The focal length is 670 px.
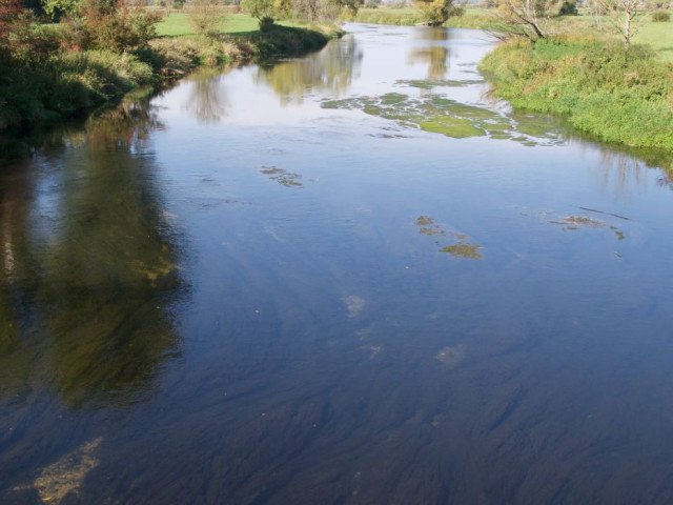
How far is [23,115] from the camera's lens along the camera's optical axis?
16.3 meters

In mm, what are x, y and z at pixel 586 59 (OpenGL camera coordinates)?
(7988, 6172, -21297)

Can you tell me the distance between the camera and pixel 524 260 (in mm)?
8883

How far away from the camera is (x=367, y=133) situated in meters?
16.4

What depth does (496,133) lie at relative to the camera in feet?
54.9

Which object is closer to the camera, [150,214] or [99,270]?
[99,270]

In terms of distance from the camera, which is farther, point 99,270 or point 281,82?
point 281,82

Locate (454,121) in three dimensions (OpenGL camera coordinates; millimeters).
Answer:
(3204, 3546, -18031)

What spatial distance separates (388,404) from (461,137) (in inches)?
456

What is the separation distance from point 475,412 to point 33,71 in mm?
16432

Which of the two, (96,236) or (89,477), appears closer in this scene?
(89,477)

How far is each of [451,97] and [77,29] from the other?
44.5ft

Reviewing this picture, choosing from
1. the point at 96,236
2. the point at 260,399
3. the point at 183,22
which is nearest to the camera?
the point at 260,399

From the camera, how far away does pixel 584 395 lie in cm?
599

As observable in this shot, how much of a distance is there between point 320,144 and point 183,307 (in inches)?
337

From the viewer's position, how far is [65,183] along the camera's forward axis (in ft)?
37.9

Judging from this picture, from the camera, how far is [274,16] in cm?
5231

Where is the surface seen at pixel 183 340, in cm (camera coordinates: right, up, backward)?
(-152, -87, -660)

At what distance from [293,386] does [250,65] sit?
1137 inches

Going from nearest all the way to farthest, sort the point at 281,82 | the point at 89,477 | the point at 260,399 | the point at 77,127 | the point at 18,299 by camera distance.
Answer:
the point at 89,477 < the point at 260,399 < the point at 18,299 < the point at 77,127 < the point at 281,82

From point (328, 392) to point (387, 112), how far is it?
1468 centimetres

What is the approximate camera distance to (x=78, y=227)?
9.38m

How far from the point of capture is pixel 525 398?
5906 millimetres
